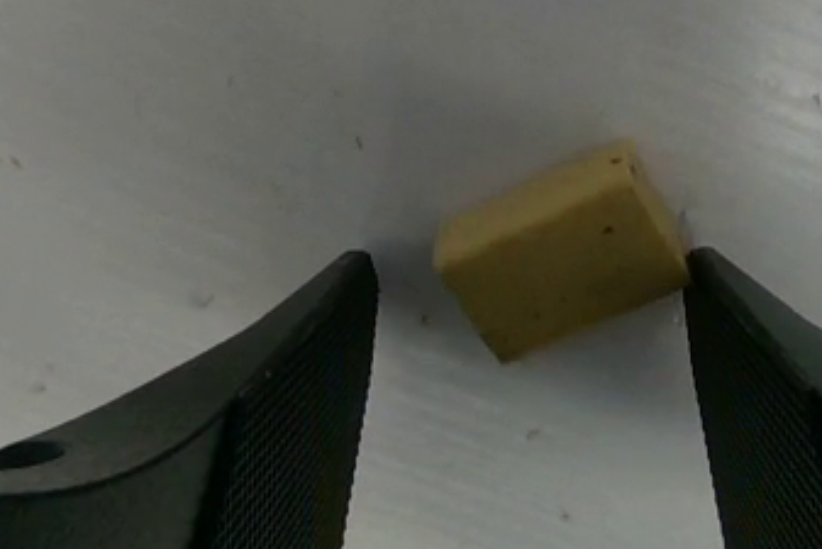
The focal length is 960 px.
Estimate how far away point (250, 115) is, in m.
0.14
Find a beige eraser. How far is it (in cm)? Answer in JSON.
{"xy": [564, 252], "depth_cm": 13.5}
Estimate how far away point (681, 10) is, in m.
0.13
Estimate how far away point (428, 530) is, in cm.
17.8
